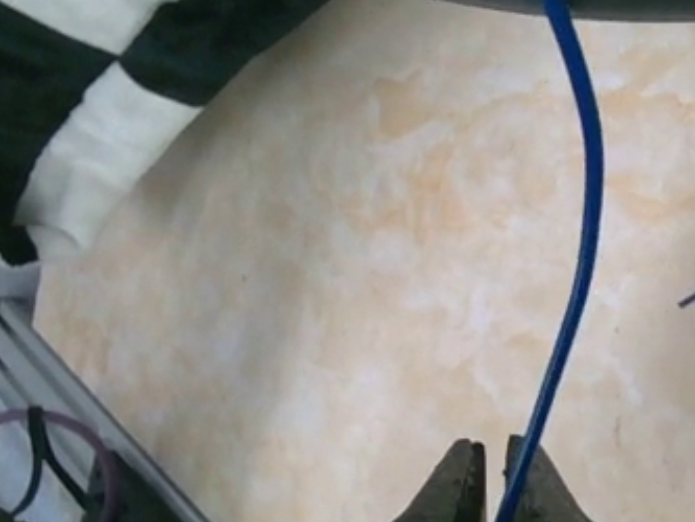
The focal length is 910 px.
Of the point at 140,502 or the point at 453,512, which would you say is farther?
the point at 140,502

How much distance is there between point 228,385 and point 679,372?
27.2 centimetres

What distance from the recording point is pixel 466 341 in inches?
13.98

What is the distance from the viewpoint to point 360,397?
0.406 m

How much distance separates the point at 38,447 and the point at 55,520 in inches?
1.95

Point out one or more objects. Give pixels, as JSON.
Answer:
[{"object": "cable", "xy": [593, 180]}]

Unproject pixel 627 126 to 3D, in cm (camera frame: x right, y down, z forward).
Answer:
(9.6, -4.6, 30.1)

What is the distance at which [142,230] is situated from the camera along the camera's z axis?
571mm

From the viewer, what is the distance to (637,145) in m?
0.298

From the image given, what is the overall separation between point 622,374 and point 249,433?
0.760 feet

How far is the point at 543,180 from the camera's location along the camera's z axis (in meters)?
0.329

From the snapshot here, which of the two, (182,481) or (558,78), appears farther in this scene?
(182,481)

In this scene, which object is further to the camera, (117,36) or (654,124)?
(117,36)

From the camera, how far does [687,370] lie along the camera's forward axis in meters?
0.276

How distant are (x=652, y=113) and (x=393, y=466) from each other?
0.605 ft

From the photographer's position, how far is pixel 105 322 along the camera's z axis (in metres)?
0.605

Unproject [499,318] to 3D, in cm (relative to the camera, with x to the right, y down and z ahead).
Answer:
(5.9, 2.2, 34.2)

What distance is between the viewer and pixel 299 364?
1.446 feet
